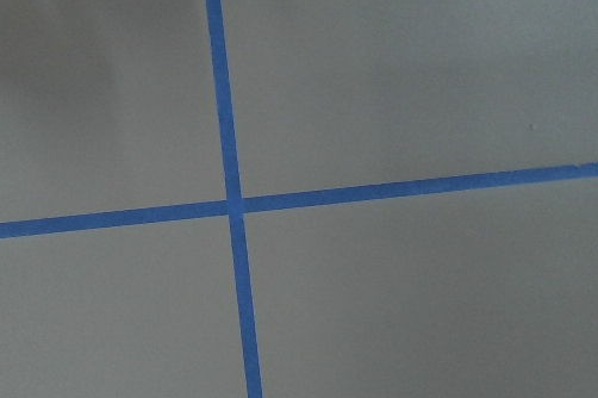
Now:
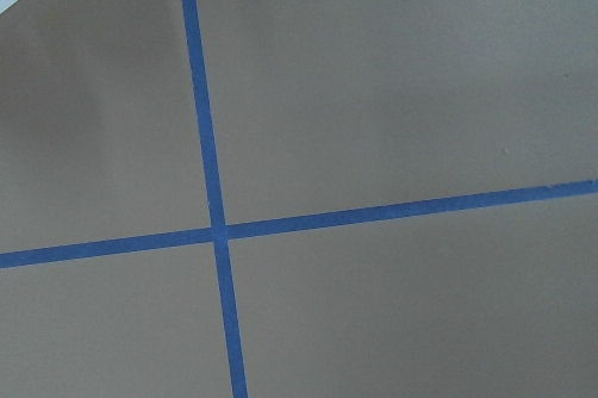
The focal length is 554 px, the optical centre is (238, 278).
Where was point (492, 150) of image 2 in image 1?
[519, 127]
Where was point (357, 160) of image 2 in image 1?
[380, 133]
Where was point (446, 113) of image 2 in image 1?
[473, 87]
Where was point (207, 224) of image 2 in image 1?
[223, 196]
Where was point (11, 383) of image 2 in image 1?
[17, 356]
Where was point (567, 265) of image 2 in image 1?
[593, 247]
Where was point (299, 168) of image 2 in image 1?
[319, 140]
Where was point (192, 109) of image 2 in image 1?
[209, 75]
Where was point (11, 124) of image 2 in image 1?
[21, 87]
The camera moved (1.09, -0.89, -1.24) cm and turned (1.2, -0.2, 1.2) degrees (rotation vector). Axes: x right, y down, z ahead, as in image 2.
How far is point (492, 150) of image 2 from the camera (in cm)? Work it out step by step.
Match in image 1: (519, 127)
Lens distortion: small
Without the rotation = (519, 127) rotated by (-1.2, 0.2, -1.2) degrees = (517, 133)
Parallax in x = 517 - 492 = 25 px
Pixels from centre = 517 - 238 = 279 px
Depth = (focal length · move right - pixels from centre · move ahead) / parallax = (554 · 1.09 - 279 · (-1.24)) / 25 = (603.86 - (-345.96)) / 25 = 949.82 / 25 = 38.0 cm
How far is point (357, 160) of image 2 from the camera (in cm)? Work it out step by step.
Match in image 1: (380, 133)
Lens distortion: small
Without the rotation = (380, 133) rotated by (-1.2, 0.2, -1.2) degrees = (378, 142)
Parallax in x = 378 - 357 = 21 px
Pixels from centre = 378 - 238 = 140 px
Depth = (focal length · move right - pixels from centre · move ahead) / parallax = (554 · 1.09 - 140 · (-1.24)) / 21 = (603.86 - (-173.6)) / 21 = 777.46 / 21 = 37.0 cm
